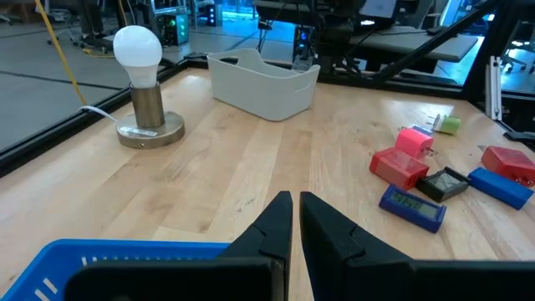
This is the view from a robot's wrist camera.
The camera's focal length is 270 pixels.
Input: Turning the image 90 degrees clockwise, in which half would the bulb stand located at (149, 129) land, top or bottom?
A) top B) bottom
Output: A) top
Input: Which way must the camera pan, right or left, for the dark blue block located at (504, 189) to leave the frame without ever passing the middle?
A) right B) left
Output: B) left
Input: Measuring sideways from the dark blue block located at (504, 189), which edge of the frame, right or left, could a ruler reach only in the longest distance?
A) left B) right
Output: A) left
